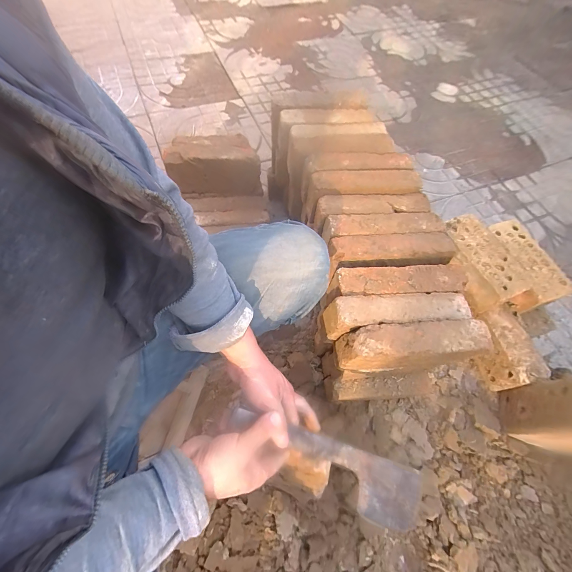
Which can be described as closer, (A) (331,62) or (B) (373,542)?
(B) (373,542)

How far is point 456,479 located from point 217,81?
1.75 meters

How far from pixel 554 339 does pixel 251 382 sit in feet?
3.31

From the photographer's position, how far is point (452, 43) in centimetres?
196.2

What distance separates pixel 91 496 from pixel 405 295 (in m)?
0.46

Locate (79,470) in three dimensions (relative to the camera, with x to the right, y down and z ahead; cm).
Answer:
(-15.0, 13.4, 20.9)

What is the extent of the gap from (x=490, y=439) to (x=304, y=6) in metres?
2.47

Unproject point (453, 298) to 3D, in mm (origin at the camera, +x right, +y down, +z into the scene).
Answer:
(288, 21, 493)

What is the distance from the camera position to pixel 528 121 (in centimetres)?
149.3

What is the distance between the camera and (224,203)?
0.86m

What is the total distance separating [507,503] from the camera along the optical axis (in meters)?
0.64

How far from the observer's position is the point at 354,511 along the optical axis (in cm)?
57.8

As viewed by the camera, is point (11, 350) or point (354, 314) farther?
point (354, 314)

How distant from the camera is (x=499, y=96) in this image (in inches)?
65.62

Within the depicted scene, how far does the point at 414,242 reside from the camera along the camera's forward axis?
1.767ft

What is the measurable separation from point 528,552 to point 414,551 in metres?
0.24

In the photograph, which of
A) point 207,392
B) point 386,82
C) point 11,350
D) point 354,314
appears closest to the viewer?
point 11,350

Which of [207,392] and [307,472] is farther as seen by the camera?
[207,392]

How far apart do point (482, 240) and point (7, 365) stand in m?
0.90

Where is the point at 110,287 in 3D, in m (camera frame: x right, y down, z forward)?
(-0.157, 0.001, 0.257)

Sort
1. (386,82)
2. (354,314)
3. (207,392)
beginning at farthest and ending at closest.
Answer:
(386,82) > (207,392) > (354,314)

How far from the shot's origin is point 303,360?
730 millimetres

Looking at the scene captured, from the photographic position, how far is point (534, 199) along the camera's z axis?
1185mm
